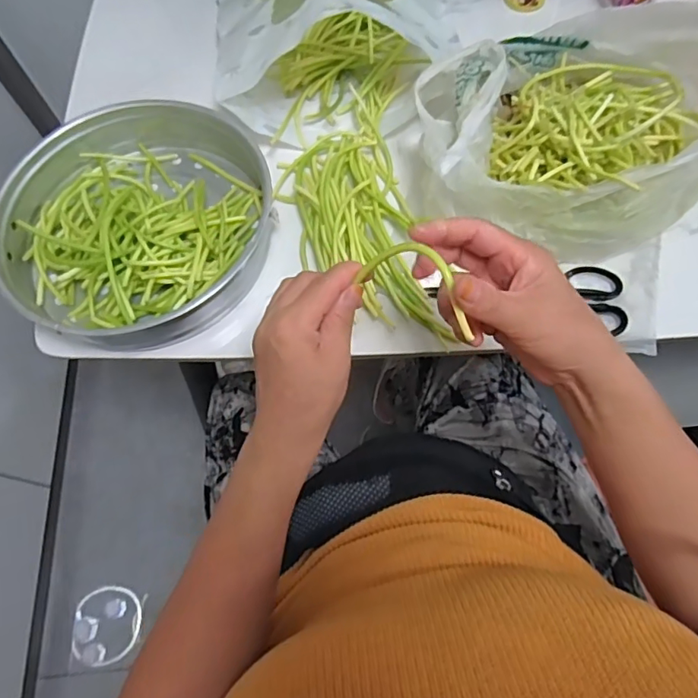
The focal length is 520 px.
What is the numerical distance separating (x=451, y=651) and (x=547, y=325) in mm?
175

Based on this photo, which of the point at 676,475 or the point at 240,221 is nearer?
the point at 676,475

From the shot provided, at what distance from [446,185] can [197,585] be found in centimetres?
35.8

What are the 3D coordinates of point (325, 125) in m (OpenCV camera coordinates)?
(-0.026, -0.255, 0.568)

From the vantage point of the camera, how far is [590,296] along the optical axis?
1.593 ft

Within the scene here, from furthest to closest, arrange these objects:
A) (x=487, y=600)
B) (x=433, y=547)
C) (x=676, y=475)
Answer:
(x=433, y=547) > (x=676, y=475) > (x=487, y=600)

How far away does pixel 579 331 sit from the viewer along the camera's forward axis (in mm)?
309

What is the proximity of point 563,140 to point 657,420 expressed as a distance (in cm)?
26.9

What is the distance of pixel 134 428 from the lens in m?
1.22

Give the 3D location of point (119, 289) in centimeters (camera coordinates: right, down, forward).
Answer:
(-21.2, -5.7, 47.2)

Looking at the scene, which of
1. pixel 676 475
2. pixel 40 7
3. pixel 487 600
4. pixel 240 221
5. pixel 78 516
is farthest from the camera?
pixel 78 516

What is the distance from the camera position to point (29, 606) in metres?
1.00

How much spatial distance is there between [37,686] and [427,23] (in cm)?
129.5

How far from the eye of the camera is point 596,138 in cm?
46.3

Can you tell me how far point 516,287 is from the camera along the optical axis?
0.32m

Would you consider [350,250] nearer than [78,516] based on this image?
Yes

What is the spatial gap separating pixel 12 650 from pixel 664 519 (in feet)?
3.58

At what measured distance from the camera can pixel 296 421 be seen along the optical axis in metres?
0.32

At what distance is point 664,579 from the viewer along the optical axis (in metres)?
0.34

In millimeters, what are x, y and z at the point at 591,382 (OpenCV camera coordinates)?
(146, 18, 319)

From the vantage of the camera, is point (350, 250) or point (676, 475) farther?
point (350, 250)

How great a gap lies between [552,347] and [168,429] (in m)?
1.08

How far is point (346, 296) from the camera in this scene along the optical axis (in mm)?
343
